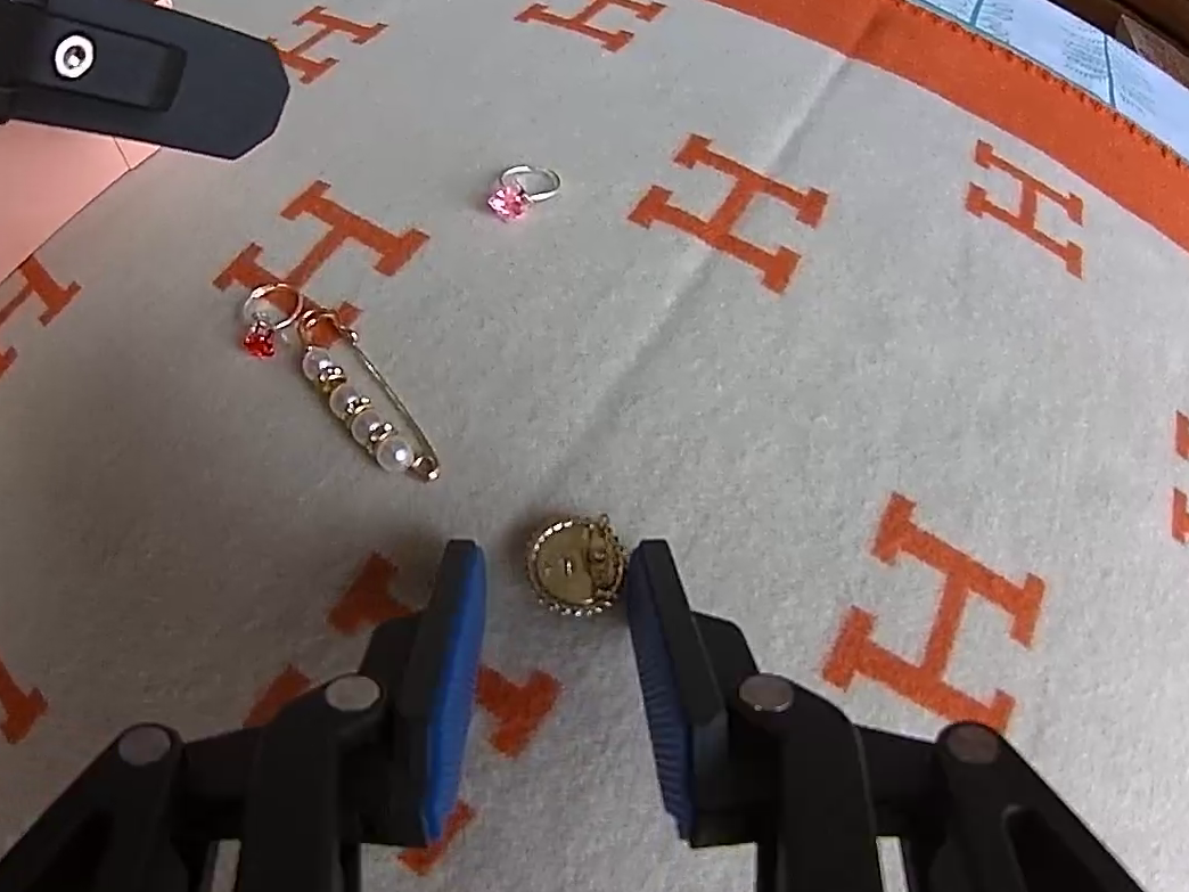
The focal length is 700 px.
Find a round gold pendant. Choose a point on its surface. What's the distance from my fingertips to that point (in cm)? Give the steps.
Where the fingertips would meet: pixel (560, 571), depth ≈ 12.9 cm
Round gold pendant: pixel (574, 558), depth ≈ 12.9 cm
Forward = object depth − fingertip depth = 12.9 − 12.9 = 0.0 cm
Right of the fingertips ≈ 0.3 cm
Down from the fingertips ≈ -0.3 cm
Straight-line distance = √(forward² + right² + down²) = √(0.0² + 0.3² + (-0.3)²) = 0.4 cm
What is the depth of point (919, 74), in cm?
22.4
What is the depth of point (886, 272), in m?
0.170
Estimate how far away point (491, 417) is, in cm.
14.8
